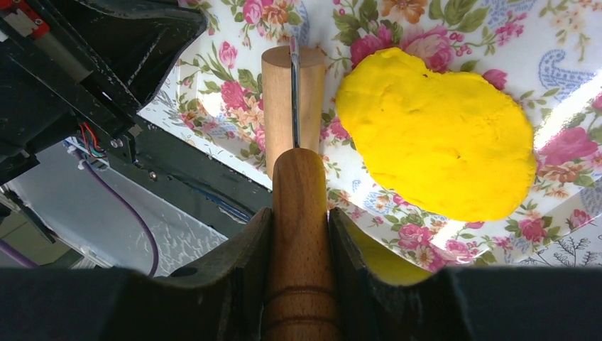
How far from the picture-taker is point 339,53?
198mm

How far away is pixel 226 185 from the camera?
33.7 centimetres

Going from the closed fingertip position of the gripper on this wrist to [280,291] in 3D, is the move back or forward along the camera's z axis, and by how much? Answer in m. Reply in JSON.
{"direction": "back", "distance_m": 0.046}

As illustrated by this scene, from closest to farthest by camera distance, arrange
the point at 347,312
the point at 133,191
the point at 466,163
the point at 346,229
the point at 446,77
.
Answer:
the point at 347,312
the point at 346,229
the point at 446,77
the point at 466,163
the point at 133,191

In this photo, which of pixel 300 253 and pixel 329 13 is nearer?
pixel 300 253

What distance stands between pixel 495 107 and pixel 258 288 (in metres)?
0.165

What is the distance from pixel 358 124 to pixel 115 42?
0.515ft

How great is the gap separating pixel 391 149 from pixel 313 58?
0.269 feet

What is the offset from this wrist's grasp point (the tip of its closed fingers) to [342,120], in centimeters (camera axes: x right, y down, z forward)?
(2.9, -5.7, 7.2)

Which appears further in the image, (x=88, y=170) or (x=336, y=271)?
(x=88, y=170)

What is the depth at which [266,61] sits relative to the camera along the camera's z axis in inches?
7.07

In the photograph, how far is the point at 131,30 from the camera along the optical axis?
0.178 meters

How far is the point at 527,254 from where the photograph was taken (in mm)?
211

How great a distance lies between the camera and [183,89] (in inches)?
10.53

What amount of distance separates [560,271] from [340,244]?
6.8 centimetres

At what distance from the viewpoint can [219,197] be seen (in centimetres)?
35.5

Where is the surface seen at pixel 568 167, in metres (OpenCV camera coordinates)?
(0.157, -0.004, 0.180)

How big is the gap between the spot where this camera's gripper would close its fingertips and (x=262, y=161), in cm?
14.2

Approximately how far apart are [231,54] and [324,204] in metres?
0.157

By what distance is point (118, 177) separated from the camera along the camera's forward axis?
1.398 ft

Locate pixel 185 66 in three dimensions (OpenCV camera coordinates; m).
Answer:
(-0.099, -0.090, 0.255)

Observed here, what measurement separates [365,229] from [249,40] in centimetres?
17.9

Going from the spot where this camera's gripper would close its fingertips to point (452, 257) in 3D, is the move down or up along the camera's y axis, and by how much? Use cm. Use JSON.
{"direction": "down", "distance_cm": 5.3}

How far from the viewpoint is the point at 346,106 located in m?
0.212

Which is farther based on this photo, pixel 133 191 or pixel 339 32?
pixel 133 191

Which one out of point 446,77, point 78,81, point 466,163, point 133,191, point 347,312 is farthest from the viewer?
point 133,191

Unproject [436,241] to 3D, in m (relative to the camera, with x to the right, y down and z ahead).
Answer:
(0.111, 0.057, 0.257)
